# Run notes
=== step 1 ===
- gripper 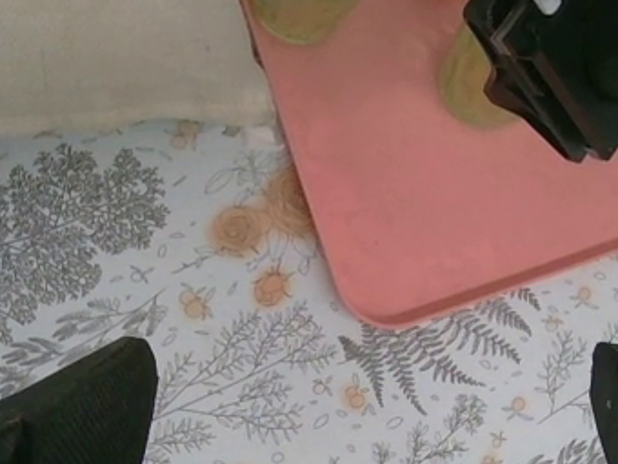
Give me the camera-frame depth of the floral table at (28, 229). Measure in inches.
16

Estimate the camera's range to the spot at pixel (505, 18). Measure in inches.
11

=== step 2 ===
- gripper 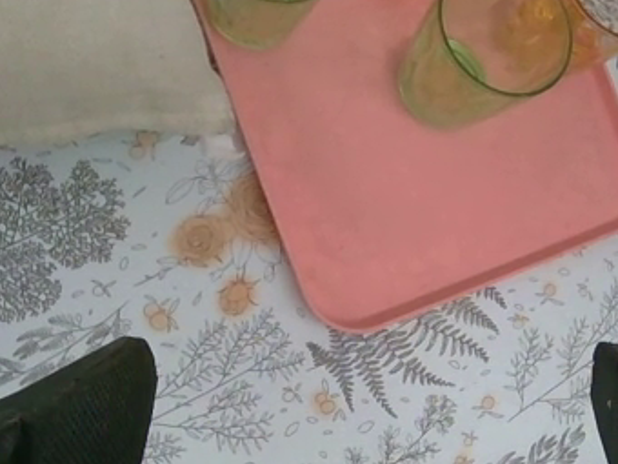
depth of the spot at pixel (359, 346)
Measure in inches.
17

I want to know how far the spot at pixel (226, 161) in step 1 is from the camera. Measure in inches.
17

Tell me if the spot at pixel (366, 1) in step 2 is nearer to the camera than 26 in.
yes

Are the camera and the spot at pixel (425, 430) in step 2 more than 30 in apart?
no

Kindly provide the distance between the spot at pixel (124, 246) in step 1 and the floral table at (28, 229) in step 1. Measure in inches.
2

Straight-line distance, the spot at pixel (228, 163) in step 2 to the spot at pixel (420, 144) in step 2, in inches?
5

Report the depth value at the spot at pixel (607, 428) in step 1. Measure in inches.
5

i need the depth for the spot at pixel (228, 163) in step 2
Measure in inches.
17

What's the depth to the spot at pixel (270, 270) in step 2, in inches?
17

